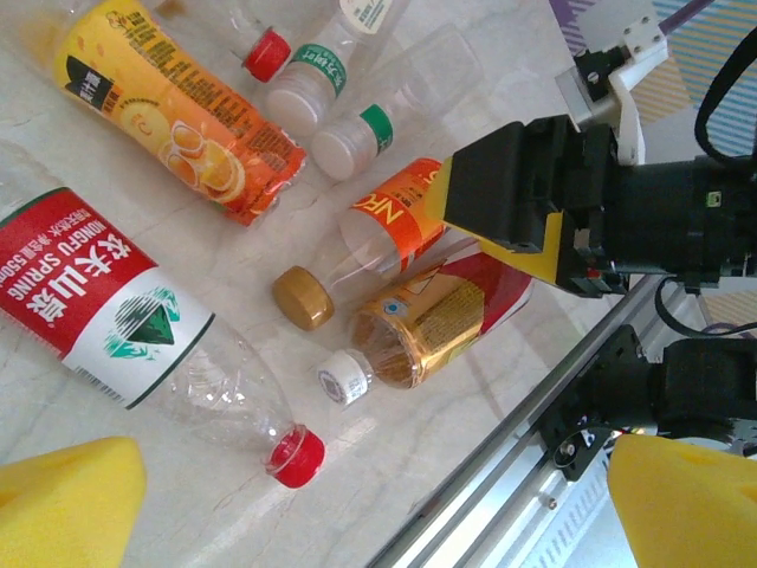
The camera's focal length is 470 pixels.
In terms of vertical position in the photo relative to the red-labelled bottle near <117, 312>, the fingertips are further down.
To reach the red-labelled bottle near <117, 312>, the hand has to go left.
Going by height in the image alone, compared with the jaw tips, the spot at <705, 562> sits lower.
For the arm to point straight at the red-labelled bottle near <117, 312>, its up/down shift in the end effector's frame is 0.027 m down.
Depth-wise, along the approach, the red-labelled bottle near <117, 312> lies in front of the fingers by 0.109 m.
